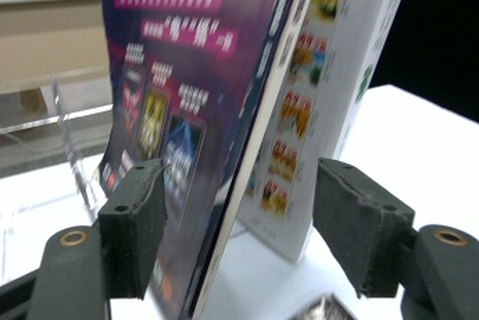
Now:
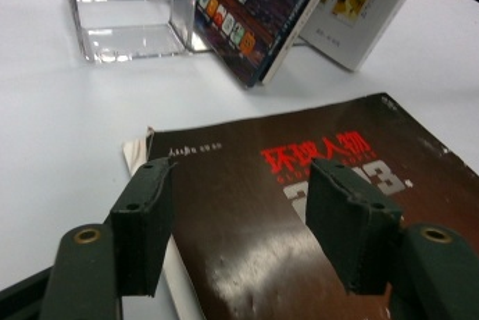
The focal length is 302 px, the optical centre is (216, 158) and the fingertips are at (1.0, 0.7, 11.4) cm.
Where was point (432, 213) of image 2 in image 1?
out of view
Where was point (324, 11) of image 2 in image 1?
[253, 205]
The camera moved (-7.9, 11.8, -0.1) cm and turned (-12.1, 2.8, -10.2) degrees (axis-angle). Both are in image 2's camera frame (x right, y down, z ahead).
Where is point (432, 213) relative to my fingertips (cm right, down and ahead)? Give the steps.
Match in image 1: out of view, so can't triangulate
Depth ≈ 17.5 cm
Right of the camera ≈ 12.7 cm
Down from the camera ≈ 3.2 cm
Offset = (right, down, depth) - fingertips = (12.7, 3.2, 17.5) - (1.0, 0.7, 11.4) = (11.7, 2.5, 6.1) cm
Is that point where the fingertips would close? no
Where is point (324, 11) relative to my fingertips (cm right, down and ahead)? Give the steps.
Match in image 1: (253, 205)
Lens distortion: small
Corrected for the turn = (253, 205) rotated by (12.1, -2.8, 10.2) degrees = (235, 145)
Shift in y = 145 - 11 = 134 px
Pixels from centre = 145 - 158 = -13 px
Depth = (focal length * move down - pixels from centre * move ahead) / shift = (302 * 11.8 - (-13) * (-0.1)) / 134 = (3563.6 - 1.3) / 134 = 3562.3 / 134 = 26.6 cm
Right of the camera = (x - centre x) * depth / focal length = (324 - 216) * 26.6 / 302 = 9.5 cm
Down from the camera = (y - centre y) * depth / focal length = (11 - 158) * 26.6 / 302 = -12.9 cm
Offset = (right, down, depth) - fingertips = (9.5, -12.9, 26.6) - (1.0, 0.7, 11.4) = (8.5, -13.6, 15.2) cm
Is that point where the fingertips would close? no
